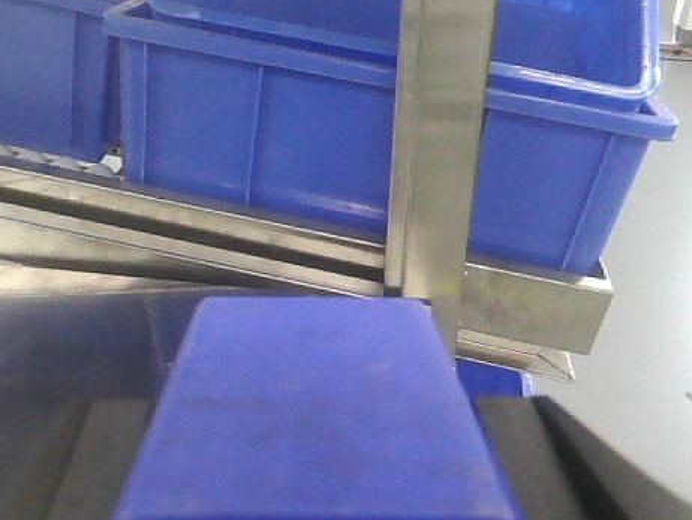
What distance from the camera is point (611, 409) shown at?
5.318 ft

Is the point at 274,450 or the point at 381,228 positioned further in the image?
the point at 381,228

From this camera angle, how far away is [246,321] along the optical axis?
11.2 cm

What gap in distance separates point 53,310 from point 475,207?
0.360 meters

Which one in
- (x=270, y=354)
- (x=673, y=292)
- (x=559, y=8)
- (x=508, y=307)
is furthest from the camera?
(x=673, y=292)

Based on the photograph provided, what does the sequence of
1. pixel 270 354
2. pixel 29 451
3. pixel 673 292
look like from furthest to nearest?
pixel 673 292 → pixel 29 451 → pixel 270 354

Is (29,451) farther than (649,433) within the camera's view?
No

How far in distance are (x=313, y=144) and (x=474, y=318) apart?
209 mm

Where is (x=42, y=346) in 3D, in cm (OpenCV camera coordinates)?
(-22.3, 6.4, 54.2)

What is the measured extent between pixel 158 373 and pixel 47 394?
74mm

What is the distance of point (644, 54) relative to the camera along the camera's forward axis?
627 millimetres

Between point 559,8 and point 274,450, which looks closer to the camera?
point 274,450

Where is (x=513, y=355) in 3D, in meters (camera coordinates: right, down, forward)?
(0.153, 0.088, 0.696)

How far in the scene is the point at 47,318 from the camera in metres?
0.574

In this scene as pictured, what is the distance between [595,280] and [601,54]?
0.777 feet

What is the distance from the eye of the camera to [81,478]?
0.089m

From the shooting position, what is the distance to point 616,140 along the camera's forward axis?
1.997ft

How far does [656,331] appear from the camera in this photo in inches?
74.27

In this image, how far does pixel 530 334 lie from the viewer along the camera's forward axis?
2.191 ft

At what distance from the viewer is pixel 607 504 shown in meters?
0.085

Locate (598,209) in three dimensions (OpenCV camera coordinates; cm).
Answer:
(21.1, -4.3, 63.9)

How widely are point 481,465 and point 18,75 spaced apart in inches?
28.49

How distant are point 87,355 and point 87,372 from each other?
2.1 cm
